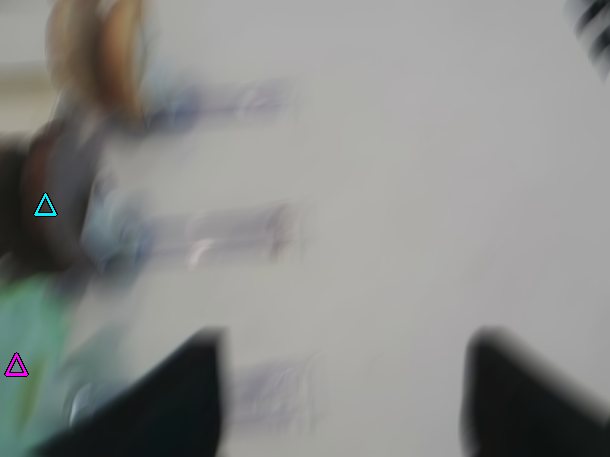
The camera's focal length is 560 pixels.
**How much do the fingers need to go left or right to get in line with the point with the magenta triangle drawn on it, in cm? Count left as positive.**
16.2

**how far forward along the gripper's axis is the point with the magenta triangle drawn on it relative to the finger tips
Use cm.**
13.7

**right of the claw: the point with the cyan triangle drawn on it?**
no

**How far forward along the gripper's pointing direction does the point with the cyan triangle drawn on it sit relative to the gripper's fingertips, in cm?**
20.2

